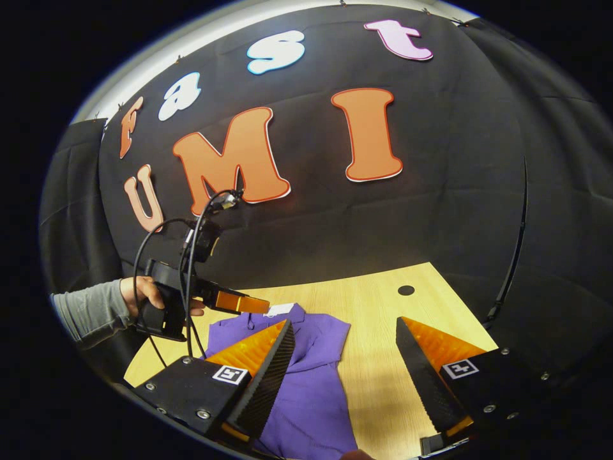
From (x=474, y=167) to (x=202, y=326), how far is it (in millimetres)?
1074

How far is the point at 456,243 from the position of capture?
585 millimetres

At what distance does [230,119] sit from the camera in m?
0.458

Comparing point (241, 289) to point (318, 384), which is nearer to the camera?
point (318, 384)

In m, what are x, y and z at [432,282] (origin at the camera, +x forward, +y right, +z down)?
(0.549, 0.399, 0.193)

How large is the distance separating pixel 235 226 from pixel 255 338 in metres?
0.551

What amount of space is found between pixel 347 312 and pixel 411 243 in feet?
1.086

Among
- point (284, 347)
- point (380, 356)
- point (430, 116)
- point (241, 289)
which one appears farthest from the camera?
point (241, 289)

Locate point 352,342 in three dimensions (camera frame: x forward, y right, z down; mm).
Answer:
(421, 100, 309)

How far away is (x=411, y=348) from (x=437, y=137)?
57.0 cm

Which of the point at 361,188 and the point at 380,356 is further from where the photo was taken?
the point at 361,188

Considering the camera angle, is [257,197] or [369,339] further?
[257,197]

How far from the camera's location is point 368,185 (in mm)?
523

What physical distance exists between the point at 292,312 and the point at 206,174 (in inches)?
20.93

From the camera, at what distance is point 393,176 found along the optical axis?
50.0cm

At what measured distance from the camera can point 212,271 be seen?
0.743 meters

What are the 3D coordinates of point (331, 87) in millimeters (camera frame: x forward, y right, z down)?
(395, 44, -408)

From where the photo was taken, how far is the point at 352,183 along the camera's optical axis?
1.721 feet

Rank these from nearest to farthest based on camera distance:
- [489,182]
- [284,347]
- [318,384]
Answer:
[284,347], [318,384], [489,182]

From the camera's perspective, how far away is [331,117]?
0.437m

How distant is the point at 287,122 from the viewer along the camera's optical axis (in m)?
0.454

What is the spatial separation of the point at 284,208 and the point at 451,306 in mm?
568

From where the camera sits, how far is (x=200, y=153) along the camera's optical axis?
1.667 feet
